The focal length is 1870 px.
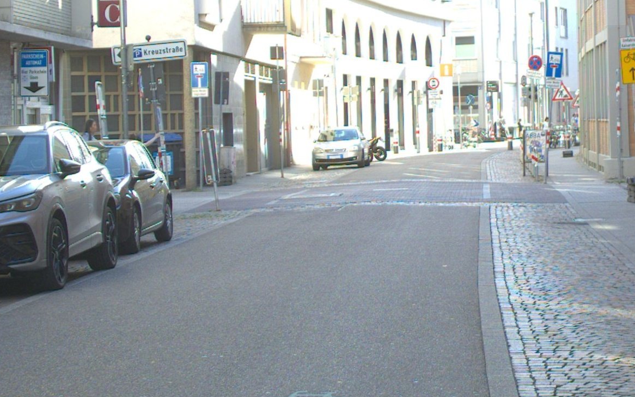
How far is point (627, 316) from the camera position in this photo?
14.3 meters

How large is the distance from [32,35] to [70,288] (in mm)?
12518

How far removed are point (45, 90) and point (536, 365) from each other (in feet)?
63.3

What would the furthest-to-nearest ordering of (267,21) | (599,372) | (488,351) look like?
(267,21)
(488,351)
(599,372)

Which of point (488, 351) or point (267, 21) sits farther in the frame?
point (267, 21)

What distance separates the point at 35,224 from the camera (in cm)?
1747

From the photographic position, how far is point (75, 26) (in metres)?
34.0

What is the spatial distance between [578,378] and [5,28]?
59.0ft

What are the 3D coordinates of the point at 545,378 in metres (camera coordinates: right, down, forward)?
(1.35, 1.05, 11.02)

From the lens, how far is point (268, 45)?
57201 millimetres

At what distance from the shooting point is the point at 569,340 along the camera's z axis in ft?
42.2

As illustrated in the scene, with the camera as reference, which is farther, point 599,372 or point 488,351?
point 488,351

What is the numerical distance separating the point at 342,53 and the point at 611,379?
199 feet

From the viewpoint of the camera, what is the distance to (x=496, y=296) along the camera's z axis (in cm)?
1598

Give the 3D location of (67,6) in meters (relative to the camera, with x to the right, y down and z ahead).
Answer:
(-4.44, -3.39, 33.16)

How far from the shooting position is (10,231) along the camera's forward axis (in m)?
17.3

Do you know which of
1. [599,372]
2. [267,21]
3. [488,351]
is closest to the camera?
[599,372]

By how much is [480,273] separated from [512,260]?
1.80 meters

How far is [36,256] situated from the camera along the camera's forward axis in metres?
17.6

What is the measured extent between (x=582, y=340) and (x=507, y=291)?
3.74m

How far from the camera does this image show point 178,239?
25.9m

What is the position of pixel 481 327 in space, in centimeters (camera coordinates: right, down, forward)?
(121, 94, 1371)
